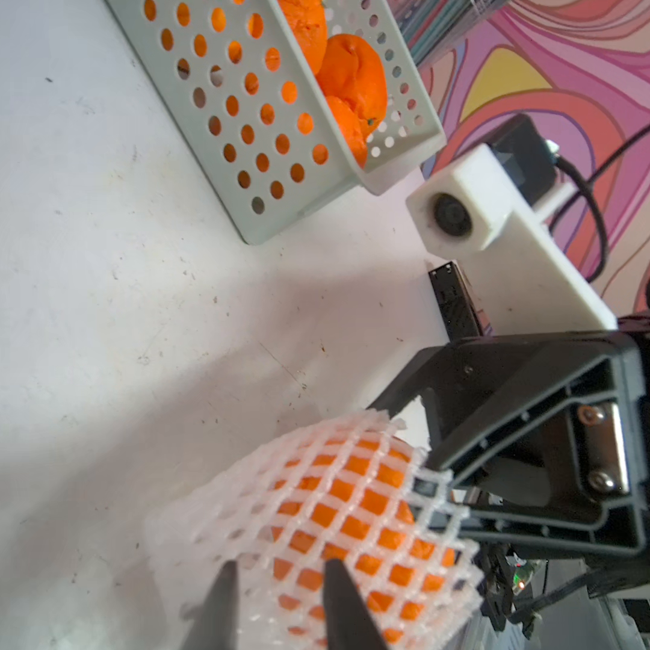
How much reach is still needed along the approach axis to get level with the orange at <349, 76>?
about 288 mm
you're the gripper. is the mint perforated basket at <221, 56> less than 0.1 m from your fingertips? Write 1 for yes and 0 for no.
0
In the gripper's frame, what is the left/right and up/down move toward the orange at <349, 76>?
49 mm right; 125 mm up
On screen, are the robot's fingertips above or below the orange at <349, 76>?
below
